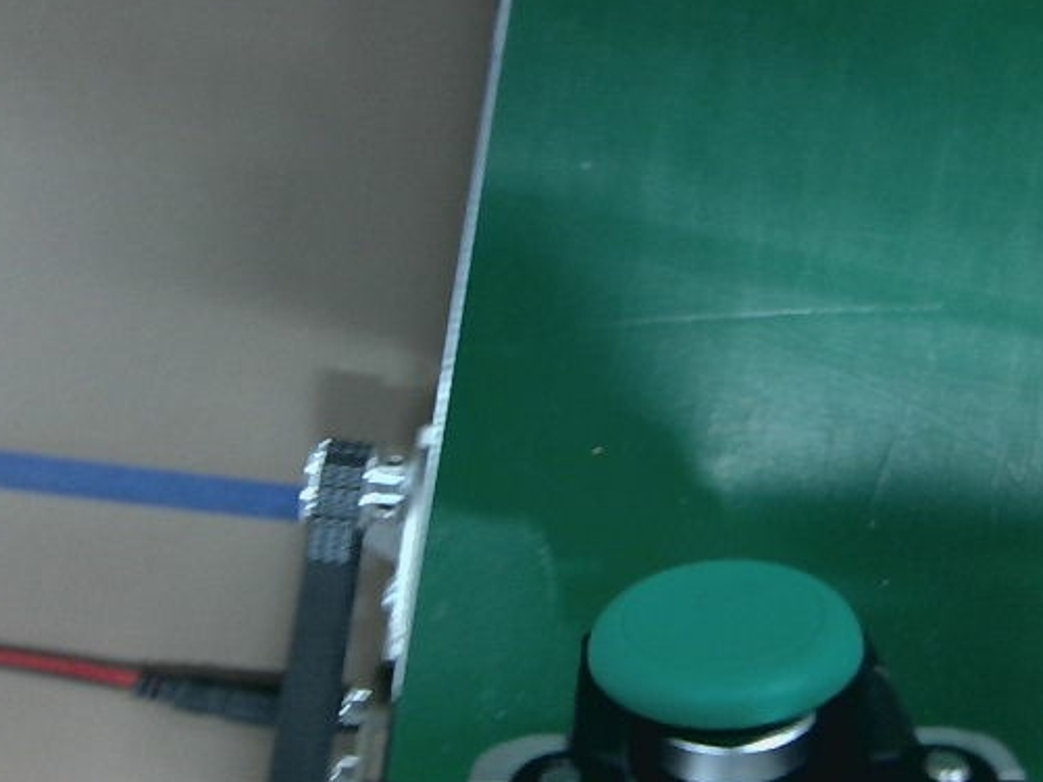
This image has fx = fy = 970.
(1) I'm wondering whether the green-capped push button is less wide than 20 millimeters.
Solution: Nope
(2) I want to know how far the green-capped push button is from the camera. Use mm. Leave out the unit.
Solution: 131
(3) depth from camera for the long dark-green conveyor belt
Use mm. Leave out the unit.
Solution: 191
